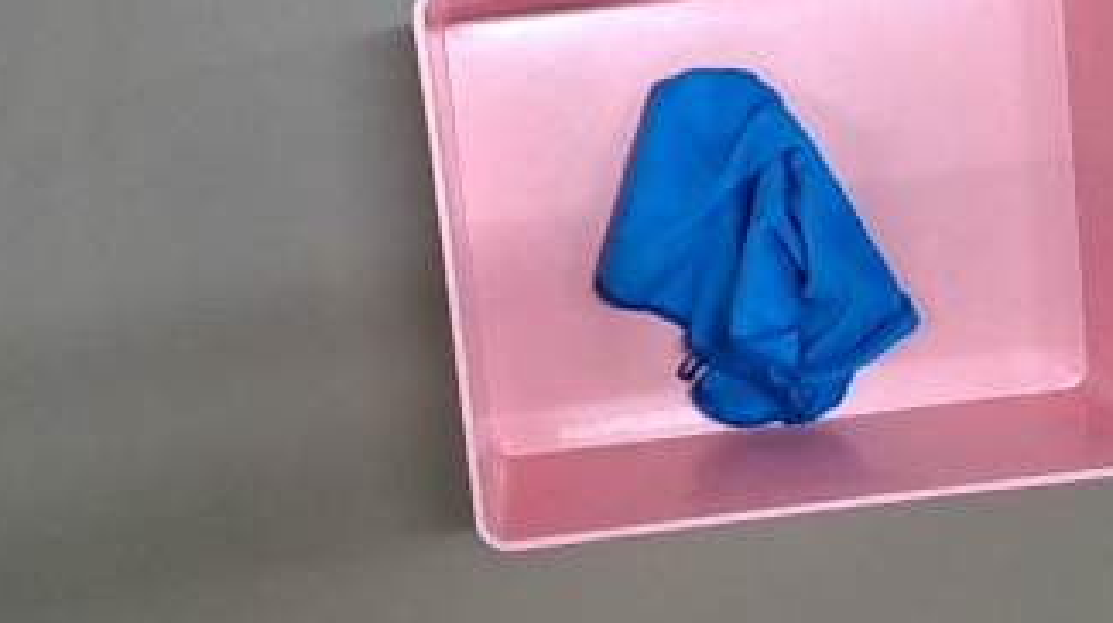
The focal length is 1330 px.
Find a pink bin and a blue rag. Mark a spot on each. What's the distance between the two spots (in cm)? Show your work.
Pink bin: at (994, 80), depth ≈ 63.8 cm
Blue rag: at (741, 241), depth ≈ 60.6 cm
Gap across the image ≈ 15.1 cm
Depth gap = 63.8 - 60.6 = 3.2 cm
Total distance = √(gap across the image² + depth gap²) = √(15.1² + 3.2²) = 15.4 cm
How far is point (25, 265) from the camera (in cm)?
64.2
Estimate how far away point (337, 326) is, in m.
0.648
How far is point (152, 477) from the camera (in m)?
0.656
